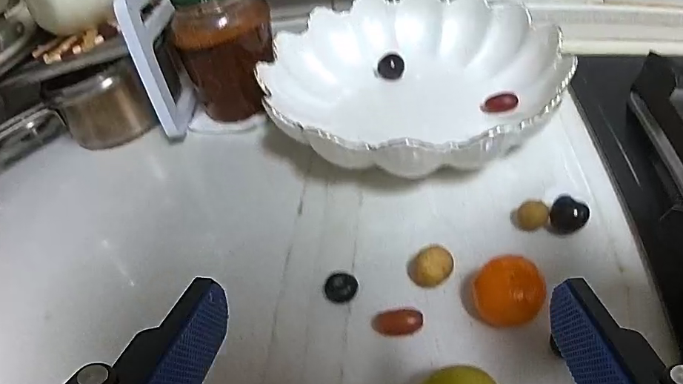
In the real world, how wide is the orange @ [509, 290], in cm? 4.7 centimeters
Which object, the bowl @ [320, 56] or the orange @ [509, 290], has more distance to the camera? the bowl
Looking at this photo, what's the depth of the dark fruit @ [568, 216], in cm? 30.2 centimeters
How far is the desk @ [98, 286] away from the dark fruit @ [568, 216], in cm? 37.3 centimeters
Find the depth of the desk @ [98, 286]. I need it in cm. 31.2 centimeters
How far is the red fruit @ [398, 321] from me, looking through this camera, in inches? 10.4 inches
